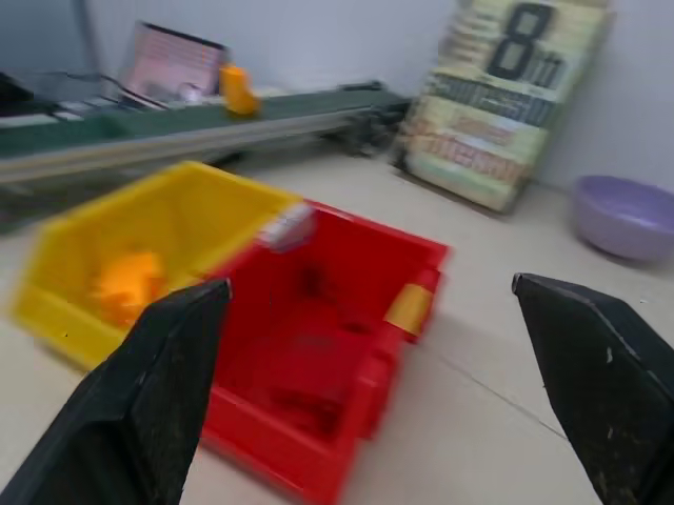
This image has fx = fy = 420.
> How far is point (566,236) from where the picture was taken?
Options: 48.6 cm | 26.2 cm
48.6 cm
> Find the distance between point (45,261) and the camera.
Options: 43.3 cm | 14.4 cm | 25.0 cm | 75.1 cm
25.0 cm
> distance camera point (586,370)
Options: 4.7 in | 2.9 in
2.9 in
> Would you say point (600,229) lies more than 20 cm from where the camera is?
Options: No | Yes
Yes
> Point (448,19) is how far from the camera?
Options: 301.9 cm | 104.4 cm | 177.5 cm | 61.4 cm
61.4 cm
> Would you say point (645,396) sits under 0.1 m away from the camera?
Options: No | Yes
Yes
